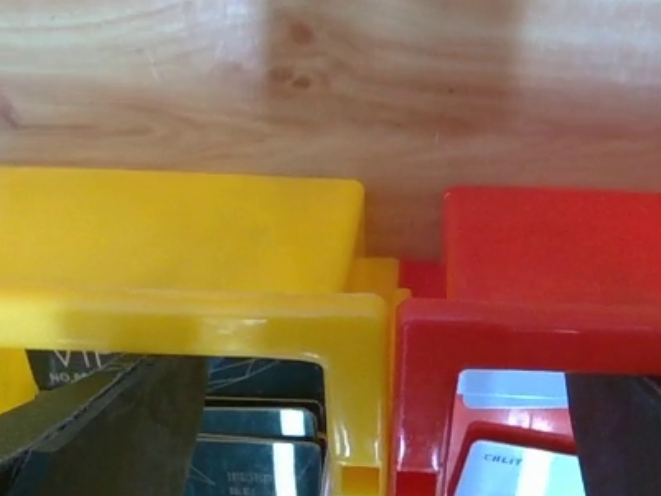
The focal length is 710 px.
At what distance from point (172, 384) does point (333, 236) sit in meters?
0.047

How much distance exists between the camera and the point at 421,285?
0.182 metres

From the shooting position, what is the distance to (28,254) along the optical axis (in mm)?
144

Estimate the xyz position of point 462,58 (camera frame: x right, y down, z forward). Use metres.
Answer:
(0.031, -0.044, 0.165)

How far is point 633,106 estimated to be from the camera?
0.164 metres

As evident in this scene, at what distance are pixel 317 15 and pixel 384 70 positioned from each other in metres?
0.020

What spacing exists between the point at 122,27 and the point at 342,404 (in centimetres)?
10.7

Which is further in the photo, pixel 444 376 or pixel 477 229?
pixel 477 229

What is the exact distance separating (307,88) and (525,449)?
0.119 meters

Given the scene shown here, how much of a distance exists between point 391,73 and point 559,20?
0.040m

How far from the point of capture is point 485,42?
0.532 feet

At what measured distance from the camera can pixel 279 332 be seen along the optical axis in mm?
112

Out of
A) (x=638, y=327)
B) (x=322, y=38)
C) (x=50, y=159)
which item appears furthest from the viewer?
(x=50, y=159)

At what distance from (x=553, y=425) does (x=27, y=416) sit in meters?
0.152

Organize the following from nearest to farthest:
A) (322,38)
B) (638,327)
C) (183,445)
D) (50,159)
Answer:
1. (638,327)
2. (183,445)
3. (322,38)
4. (50,159)

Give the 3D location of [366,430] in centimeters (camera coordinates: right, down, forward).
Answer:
(0.6, 3.1, 11.9)

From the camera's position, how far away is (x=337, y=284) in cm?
13.5

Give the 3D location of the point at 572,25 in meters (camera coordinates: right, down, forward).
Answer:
(0.055, -0.051, 0.158)

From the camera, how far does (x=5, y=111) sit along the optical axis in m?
0.185

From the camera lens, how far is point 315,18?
0.165m

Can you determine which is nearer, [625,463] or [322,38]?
[625,463]

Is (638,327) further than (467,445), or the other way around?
(467,445)

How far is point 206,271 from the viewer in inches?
5.42
